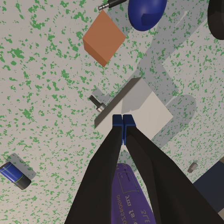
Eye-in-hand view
Q1. Relative to the gripper, where exactly is the plug seen at (111, 4): left/right, above/below, ahead/behind? Use a full sentence.
A1. Reaching the plug seen at (111, 4) means the fingers travel 14 millimeters to the left, 132 millimeters up and 62 millimeters forward.

Q2. Please find the distance between the USB stick seen at (192, 167) and the gripper's fingertips. Use a full sentence.
A2. From the end effector fingertips to the USB stick seen at (192, 167) it is 279 millimeters.

Q3. What planar nudge makes the fingers point straight at the bolt seen at (97, 104)? Use a full sentence.
A3. For a straight-on approach to the bolt seen at (97, 104), shift the end effector 34 millimeters to the left and 12 millimeters up.

